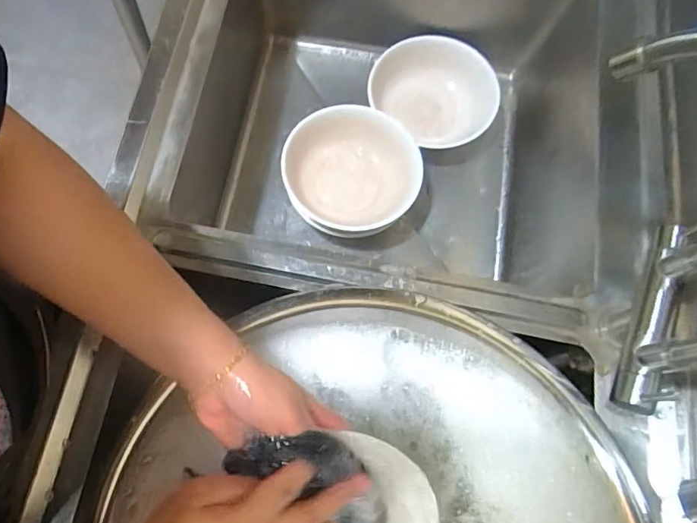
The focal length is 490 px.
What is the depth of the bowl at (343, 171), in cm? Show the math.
Edges: (280, 171), (424, 171)
Physical size ~ 21.1 cm
Size in pixels = 424 - 280 = 144 px
Distance from the camera = focal length * physical size / size in pixels = 490 * 21.1 / 144 = 71.8 cm
